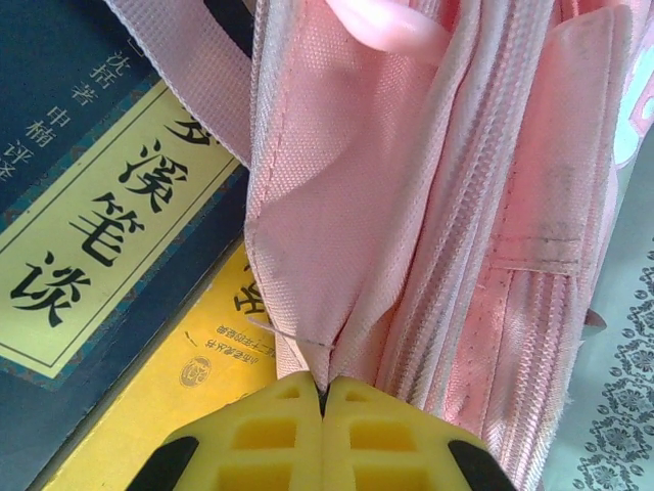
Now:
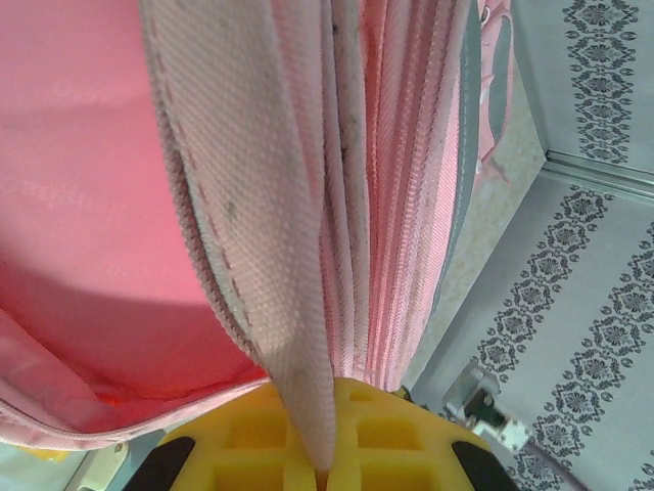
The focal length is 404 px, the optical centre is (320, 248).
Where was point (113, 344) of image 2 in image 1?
out of view
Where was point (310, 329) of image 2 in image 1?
moved
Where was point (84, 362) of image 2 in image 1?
out of view
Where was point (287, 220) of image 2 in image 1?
moved
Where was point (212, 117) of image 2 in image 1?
moved
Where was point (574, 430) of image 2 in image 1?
out of view
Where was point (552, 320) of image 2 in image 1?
out of view
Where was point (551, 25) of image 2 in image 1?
out of view
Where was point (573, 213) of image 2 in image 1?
out of view
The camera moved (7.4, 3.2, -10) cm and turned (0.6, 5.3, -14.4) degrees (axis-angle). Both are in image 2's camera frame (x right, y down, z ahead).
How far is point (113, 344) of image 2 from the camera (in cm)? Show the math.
In image 1: out of view, so can't triangulate
Estimated depth ≈ 19.4 cm
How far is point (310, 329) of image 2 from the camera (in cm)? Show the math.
In image 1: it moved, so can't triangulate
Estimated depth ≈ 6.2 cm
